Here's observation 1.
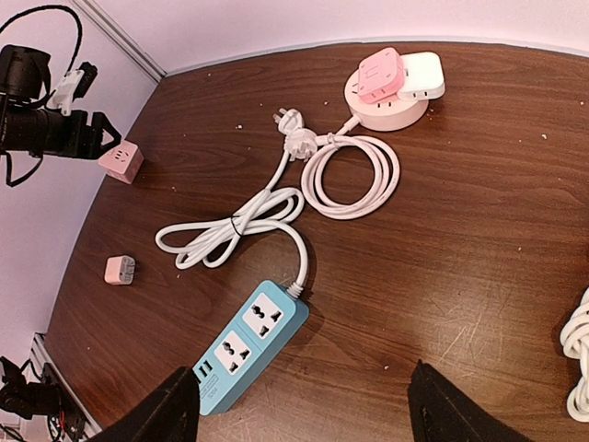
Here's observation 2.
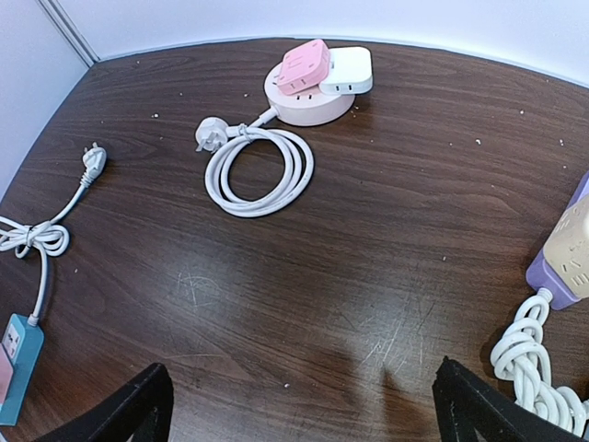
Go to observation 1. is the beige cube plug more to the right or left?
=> left
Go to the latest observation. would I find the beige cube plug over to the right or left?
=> right
